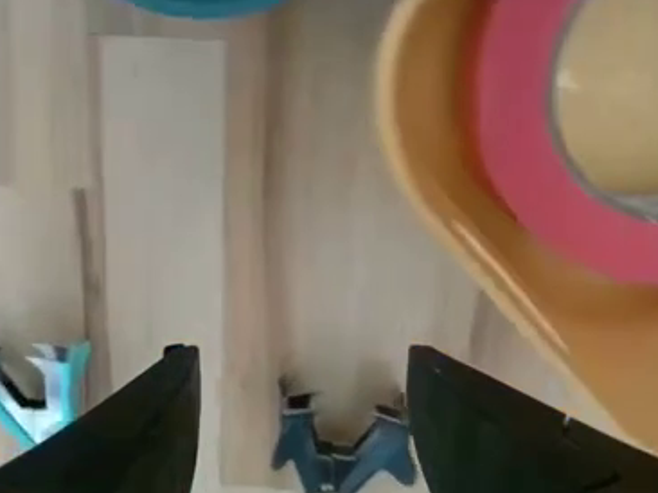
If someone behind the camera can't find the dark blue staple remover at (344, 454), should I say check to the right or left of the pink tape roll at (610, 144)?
left
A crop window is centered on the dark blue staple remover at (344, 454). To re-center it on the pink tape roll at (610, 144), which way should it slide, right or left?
right
